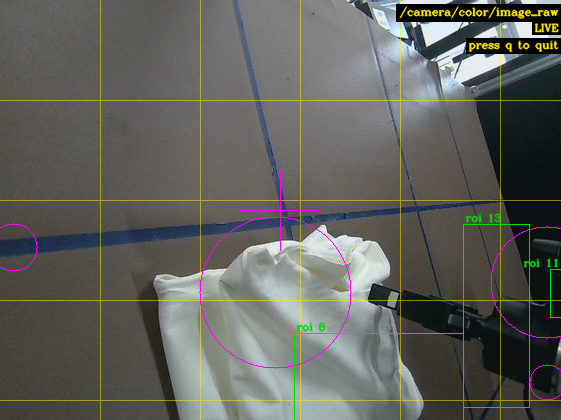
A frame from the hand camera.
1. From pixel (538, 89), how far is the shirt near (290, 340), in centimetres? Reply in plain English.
Going straight from pixel (538, 89) to the shirt near (290, 340) covers 138.5 centimetres.
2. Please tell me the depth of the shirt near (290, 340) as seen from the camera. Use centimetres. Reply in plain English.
Relative to the camera, the shirt near (290, 340) sits at a depth of 34.8 centimetres.
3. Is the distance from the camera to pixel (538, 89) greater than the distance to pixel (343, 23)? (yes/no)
Yes
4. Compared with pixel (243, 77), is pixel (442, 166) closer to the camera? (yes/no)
No
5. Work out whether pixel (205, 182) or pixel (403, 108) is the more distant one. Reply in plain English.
Between pixel (205, 182) and pixel (403, 108), the greater distance from the camera belongs to pixel (403, 108).
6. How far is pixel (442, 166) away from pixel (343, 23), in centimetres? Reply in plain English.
Measured in 3D, the distance from pixel (442, 166) to pixel (343, 23) is 42.0 centimetres.
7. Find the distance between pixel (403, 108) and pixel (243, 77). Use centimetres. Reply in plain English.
Taking depth into account, pixel (403, 108) and pixel (243, 77) are 49.0 centimetres apart.
